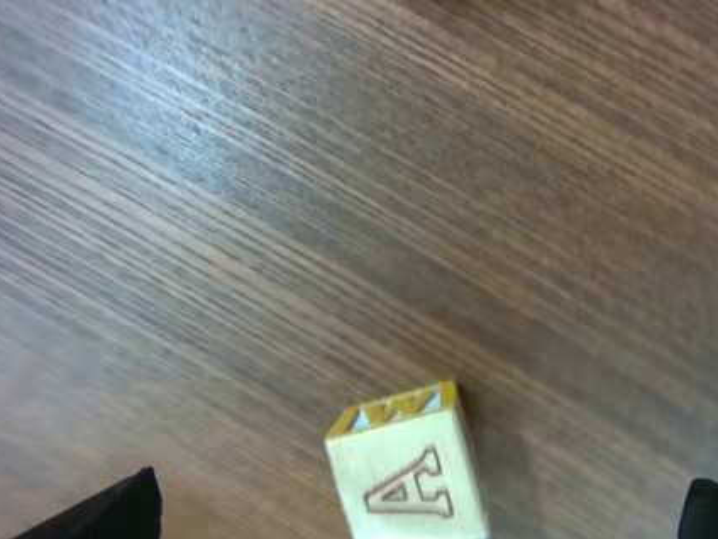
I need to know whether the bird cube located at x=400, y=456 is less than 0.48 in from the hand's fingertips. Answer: no
